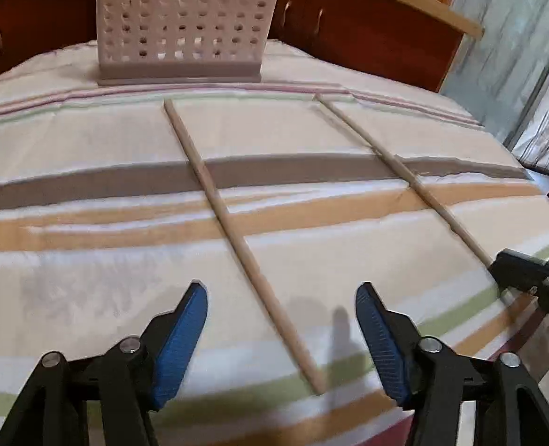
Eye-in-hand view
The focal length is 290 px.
Question: Camera-wise, the perforated utensil holder at column 179, row 21 or the surface at column 475, row 371, which is closer? Answer in a sentence.
Answer: In this photo, of the perforated utensil holder at column 179, row 21 and the surface at column 475, row 371, the one closer to the camera is the surface at column 475, row 371.

Question: what is distance between the surface at column 406, row 19 and the perforated utensil holder at column 179, row 21
Answer in a sentence.
Answer: The perforated utensil holder at column 179, row 21 lies at a distance from the surface at column 406, row 19 of about 0.540 meters.

Question: Give me the depth of the surface at column 471, row 194. Answer in a sentence.
Answer: The surface at column 471, row 194 appears at a camera distance of 0.235 meters.

Question: Which sits further from the lens, the surface at column 135, row 342 or the surface at column 406, row 19? Answer in a sentence.
Answer: Seen from the camera, of the surface at column 406, row 19 and the surface at column 135, row 342 the further one is the surface at column 406, row 19.

Question: Roughly how far is the surface at column 135, row 342 from the surface at column 383, row 17 in the actual scene? Answer in a sentence.
Answer: The distance of the surface at column 135, row 342 from the surface at column 383, row 17 is about 0.712 meters.

Question: Can you measure the surface at column 471, row 194 to the surface at column 475, row 371? Answer in a sentence.
Answer: As the crow flies, the surface at column 471, row 194 to the surface at column 475, row 371 is 0.228 meters.

